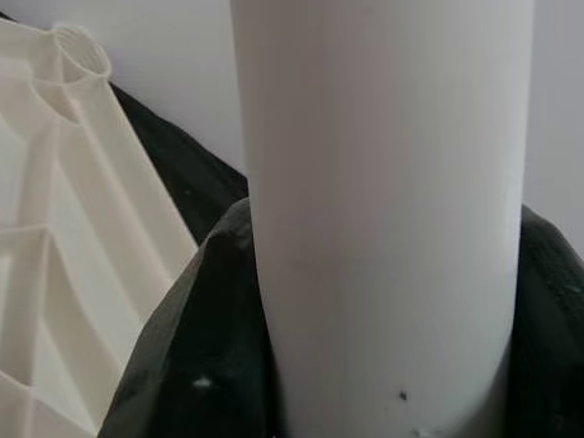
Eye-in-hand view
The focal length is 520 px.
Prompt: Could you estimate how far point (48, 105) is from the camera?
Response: ~42.2 cm

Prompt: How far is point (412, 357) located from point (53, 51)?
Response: ~43.6 cm

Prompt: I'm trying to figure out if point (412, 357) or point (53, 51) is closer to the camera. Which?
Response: Point (412, 357)

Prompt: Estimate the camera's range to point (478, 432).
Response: ~6.3 cm

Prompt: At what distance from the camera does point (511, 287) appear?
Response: ~6.2 cm

